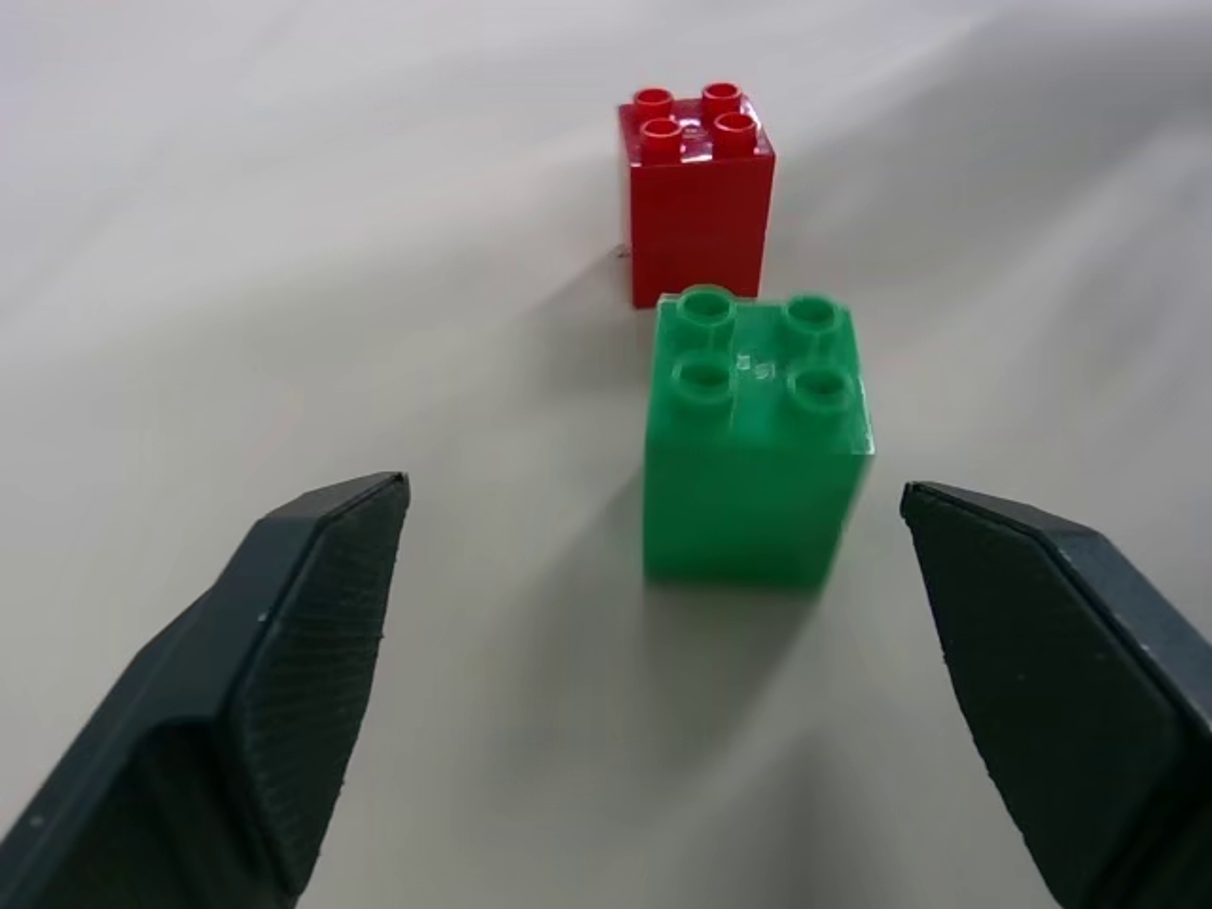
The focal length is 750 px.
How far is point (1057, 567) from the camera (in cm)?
7.0
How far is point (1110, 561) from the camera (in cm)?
7.0
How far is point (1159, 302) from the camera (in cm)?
17.3
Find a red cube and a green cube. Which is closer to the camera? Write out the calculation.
Red cube: pixel (699, 188), depth: about 17.0 cm
Green cube: pixel (752, 430), depth: about 10.9 cm
Comparison: 10.9 < 17.0
Answer: green cube
